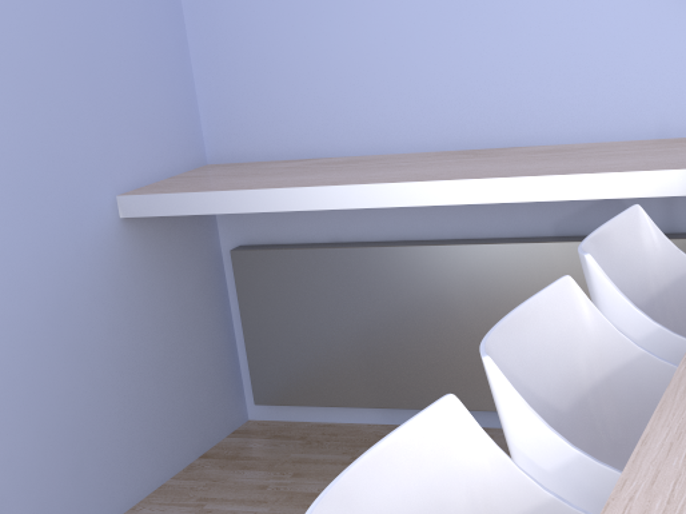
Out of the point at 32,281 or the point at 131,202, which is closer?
the point at 32,281

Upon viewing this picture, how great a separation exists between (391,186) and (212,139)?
0.92 m

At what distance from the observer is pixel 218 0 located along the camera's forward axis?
3.55 metres

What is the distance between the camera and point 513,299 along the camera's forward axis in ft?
10.8

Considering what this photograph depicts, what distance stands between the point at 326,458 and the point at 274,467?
0.50 ft

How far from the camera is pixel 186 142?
3.61 metres

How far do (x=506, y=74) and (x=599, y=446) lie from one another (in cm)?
143

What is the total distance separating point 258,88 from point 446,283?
817mm

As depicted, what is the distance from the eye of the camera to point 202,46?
3.61m

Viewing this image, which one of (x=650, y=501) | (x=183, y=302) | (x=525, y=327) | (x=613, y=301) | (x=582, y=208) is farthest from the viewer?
(x=183, y=302)

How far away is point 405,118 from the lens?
3.38m

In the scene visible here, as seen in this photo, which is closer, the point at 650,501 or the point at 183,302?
the point at 650,501

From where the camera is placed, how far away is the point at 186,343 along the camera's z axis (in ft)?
11.8

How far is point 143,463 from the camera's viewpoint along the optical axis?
3401 millimetres

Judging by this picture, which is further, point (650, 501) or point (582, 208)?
point (582, 208)

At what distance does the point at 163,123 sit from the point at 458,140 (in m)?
0.87

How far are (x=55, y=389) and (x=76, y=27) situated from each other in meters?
0.94

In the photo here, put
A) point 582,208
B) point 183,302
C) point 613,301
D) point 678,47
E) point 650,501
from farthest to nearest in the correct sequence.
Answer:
1. point 183,302
2. point 582,208
3. point 678,47
4. point 613,301
5. point 650,501

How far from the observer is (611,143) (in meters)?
3.10

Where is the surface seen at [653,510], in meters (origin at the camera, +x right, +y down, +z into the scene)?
(0.35, 0.28, 1.30)

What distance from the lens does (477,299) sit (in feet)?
10.9

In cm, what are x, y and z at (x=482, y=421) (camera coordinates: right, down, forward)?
(42, 49, 352)

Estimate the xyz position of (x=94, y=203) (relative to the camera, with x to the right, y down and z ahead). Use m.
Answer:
(-0.66, -0.14, 3.23)
